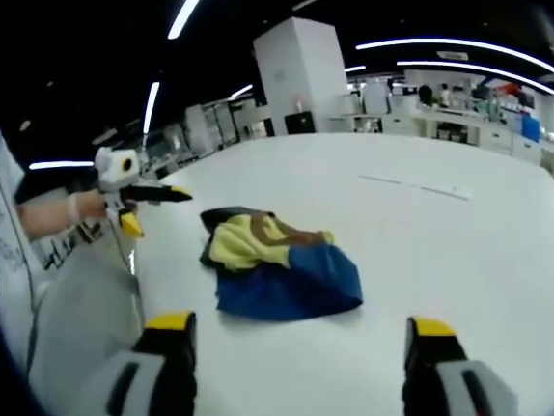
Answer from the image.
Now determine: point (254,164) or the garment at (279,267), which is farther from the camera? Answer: Point (254,164)
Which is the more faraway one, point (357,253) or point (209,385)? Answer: Point (357,253)
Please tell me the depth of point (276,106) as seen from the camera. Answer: About 2.911 meters
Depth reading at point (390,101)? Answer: About 1.812 meters
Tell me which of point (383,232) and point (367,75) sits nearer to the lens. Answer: Point (383,232)
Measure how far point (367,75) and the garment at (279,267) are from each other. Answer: About 7.023 meters
